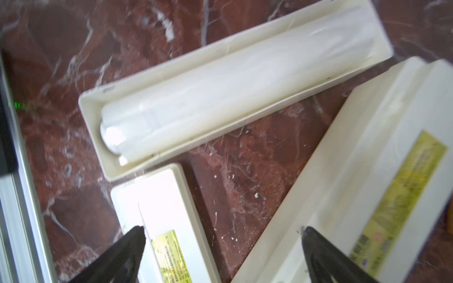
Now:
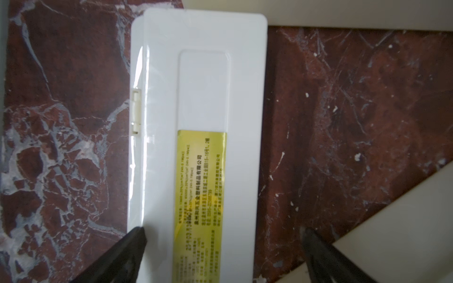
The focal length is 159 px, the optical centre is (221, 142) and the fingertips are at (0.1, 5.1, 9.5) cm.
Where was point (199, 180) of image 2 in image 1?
[170, 258]
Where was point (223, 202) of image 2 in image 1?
[185, 263]
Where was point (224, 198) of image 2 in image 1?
[186, 262]
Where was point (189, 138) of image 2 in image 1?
[157, 241]
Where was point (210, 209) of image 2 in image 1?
[181, 270]
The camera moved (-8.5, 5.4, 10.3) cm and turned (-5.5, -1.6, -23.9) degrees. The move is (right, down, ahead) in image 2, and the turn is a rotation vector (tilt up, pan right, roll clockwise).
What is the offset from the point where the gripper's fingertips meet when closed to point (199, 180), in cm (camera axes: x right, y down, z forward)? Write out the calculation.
Match in image 1: (170, 258)
Lens distortion: small, but non-square pixels can throw off triangulation
Depth ≈ 9.7 cm
Right of the camera = (x - centre x) * depth / focal length = (199 - 221) * 9.7 / 159 = -1.3 cm
Down from the camera = (y - centre y) * depth / focal length = (180 - 142) * 9.7 / 159 = 2.3 cm
From the fingertips = (right, down, depth) - fingertips = (-1.3, 2.3, 9.7) - (0.1, 5.1, 9.5) = (-1.4, -2.8, 0.2) cm
Would the fingertips close on that exact spot? no
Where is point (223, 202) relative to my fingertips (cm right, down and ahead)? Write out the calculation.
Match in image 1: (185, 263)
Lens distortion: small, but non-square pixels can throw off triangulation
Depth ≈ 9.8 cm
Right of the camera ≈ 0.1 cm
Down from the camera ≈ 3.5 cm
From the fingertips = (right, down, depth) - fingertips = (0.1, 3.5, 9.8) - (0.1, 5.1, 9.5) = (0.0, -1.6, 0.3) cm
Would the fingertips close on that exact spot? maybe
